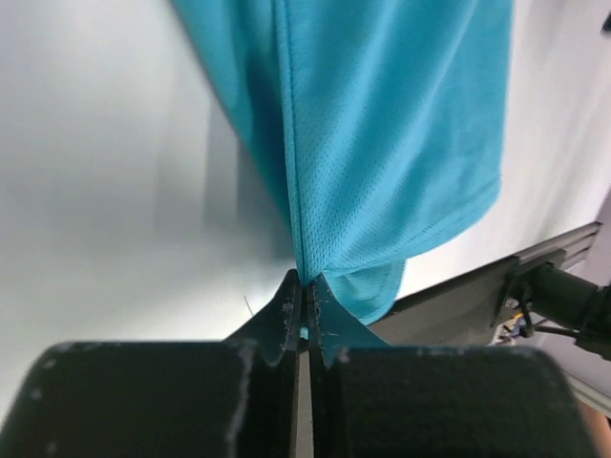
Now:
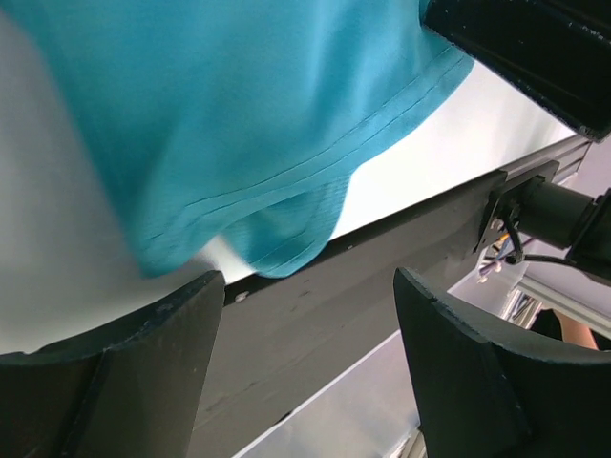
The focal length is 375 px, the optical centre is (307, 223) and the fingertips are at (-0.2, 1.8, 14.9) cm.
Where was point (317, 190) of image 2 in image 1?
[383, 266]
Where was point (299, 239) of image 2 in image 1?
[370, 301]
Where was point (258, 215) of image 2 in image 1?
[343, 279]
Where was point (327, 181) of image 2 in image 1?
[393, 261]
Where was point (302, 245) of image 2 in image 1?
[374, 306]
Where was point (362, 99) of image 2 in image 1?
[424, 216]
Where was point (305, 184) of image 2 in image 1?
[379, 262]
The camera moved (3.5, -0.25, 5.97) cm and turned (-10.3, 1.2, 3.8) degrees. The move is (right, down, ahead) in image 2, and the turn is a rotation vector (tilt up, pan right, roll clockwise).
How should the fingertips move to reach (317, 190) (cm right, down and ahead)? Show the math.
In image 1: (383, 266)
Lens distortion: small
Corrected for the turn = (383, 266) rotated by (10.3, -1.2, -3.8) degrees = (375, 194)
Parallax in x = 375 - 317 = 58 px
Pixels from centre = 375 - 307 = 68 px
Depth = (focal length * move right - pixels from centre * move ahead) / parallax = (375 * 3.5 - 68 * 5.97) / 58 = (1312.5 - 405.96) / 58 = 906.54 / 58 = 15.6 cm
Right of the camera = (x - centre x) * depth / focal length = (317 - 307) * 15.6 / 375 = 0.4 cm
Down from the camera = (y - centre y) * depth / focal length = (190 - 223) * 15.6 / 375 = -1.4 cm
From the fingertips = (right, down, depth) - fingertips = (0.4, -1.4, 15.6) - (-0.2, 1.8, 14.9) = (0.6, -3.2, 0.7) cm
Is that point where the fingertips would close? no
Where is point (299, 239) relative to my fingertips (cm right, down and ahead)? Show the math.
In image 1: (370, 301)
Lens distortion: small
Corrected for the turn = (370, 301) rotated by (10.3, -1.2, -3.8) degrees = (363, 228)
Parallax in x = 363 - 299 = 64 px
Pixels from centre = 363 - 307 = 56 px
Depth = (focal length * move right - pixels from centre * move ahead) / parallax = (375 * 3.5 - 56 * 5.97) / 64 = (1312.5 - 334.32) / 64 = 978.18 / 64 = 15.3 cm
Right of the camera = (x - centre x) * depth / focal length = (299 - 307) * 15.3 / 375 = -0.3 cm
Down from the camera = (y - centre y) * depth / focal length = (239 - 223) * 15.3 / 375 = 0.7 cm
From the fingertips = (right, down, depth) - fingertips = (-0.3, 0.7, 15.3) - (-0.2, 1.8, 14.9) = (-0.1, -1.1, 0.4) cm
Is that point where the fingertips would close? maybe
